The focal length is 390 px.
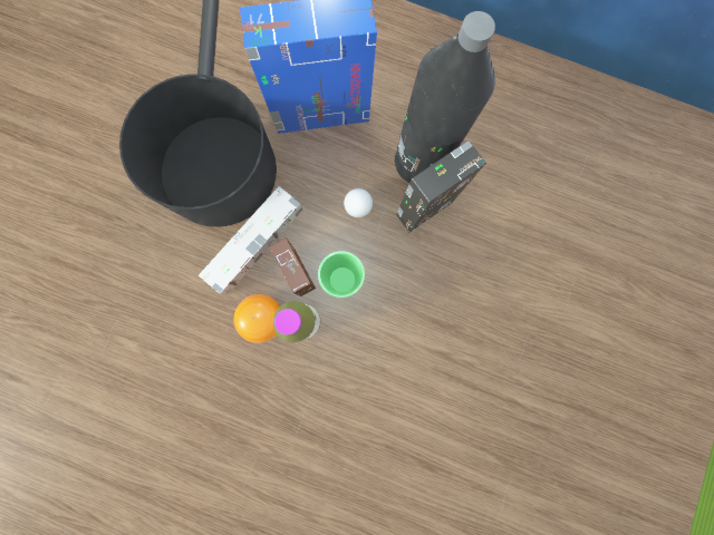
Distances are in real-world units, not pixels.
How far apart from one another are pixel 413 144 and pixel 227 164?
0.319 metres

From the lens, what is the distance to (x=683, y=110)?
693 millimetres

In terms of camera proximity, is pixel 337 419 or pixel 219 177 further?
pixel 219 177

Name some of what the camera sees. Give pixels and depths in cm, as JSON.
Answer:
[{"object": "pot", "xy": [199, 143], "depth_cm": 66.7}, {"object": "box", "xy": [438, 185], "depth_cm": 48.9}, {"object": "cup", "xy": [340, 274], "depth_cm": 64.1}, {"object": "bottle", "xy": [446, 96], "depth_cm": 42.3}]

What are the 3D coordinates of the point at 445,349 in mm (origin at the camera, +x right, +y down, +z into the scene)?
(142, 131, 631)

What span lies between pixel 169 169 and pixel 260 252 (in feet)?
0.706

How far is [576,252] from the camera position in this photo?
656 millimetres

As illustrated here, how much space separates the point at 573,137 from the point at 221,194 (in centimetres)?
61.1

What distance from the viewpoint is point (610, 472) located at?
0.610 meters

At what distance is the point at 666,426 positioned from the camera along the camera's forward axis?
0.621 m

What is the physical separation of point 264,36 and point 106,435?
0.615 meters

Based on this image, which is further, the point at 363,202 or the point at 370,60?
the point at 363,202

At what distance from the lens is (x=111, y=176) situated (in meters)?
0.661

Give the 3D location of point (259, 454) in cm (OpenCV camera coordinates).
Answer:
(-15.0, 28.7, 60.6)

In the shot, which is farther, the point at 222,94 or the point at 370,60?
the point at 222,94

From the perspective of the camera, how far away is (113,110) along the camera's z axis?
26.63 inches

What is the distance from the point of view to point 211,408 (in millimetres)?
613

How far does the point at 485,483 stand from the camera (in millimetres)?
605
